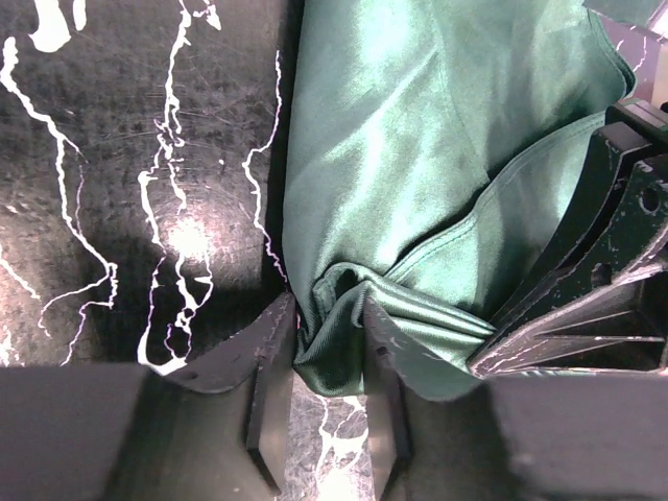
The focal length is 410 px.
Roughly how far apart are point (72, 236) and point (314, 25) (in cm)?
10.3

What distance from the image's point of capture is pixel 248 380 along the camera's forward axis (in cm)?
7.5

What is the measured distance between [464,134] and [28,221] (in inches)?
6.68

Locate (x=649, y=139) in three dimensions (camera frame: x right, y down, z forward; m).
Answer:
(0.107, -0.039, 0.138)

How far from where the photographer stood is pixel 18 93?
10.5 cm

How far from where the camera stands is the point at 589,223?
0.157m

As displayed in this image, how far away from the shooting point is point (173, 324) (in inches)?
5.17

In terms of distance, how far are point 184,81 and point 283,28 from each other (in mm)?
42

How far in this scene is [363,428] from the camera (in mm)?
101

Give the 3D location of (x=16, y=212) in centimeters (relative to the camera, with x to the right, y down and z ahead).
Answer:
(-8.5, -1.1, 10.7)

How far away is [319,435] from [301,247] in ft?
0.263

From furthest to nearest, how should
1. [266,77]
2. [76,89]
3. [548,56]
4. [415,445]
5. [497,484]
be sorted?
[548,56]
[266,77]
[76,89]
[415,445]
[497,484]

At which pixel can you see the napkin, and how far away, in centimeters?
(419, 157), 17.4 centimeters

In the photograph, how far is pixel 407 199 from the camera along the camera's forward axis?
0.569 feet

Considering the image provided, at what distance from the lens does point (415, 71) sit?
0.534 feet

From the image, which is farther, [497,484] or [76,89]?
[76,89]

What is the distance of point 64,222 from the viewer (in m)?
0.113

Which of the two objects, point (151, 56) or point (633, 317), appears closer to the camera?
point (151, 56)
